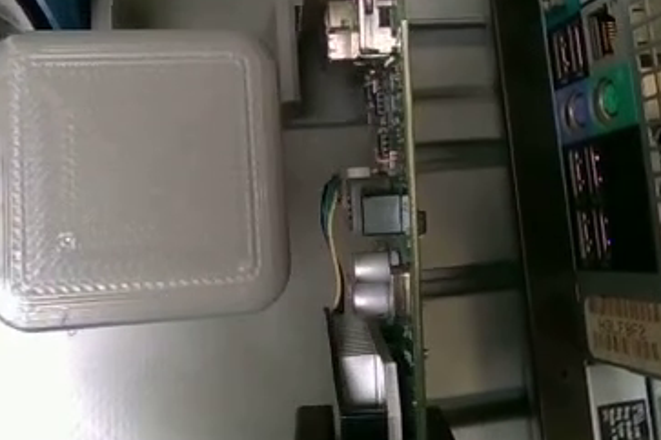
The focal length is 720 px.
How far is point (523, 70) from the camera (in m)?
0.21
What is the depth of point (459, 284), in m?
0.22
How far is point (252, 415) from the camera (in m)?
0.20
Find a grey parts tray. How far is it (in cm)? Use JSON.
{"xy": [132, 179], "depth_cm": 6.7}
